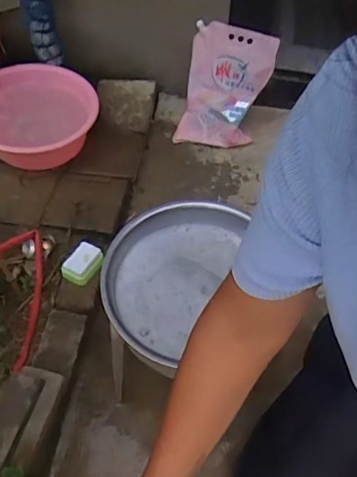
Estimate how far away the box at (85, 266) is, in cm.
136.9
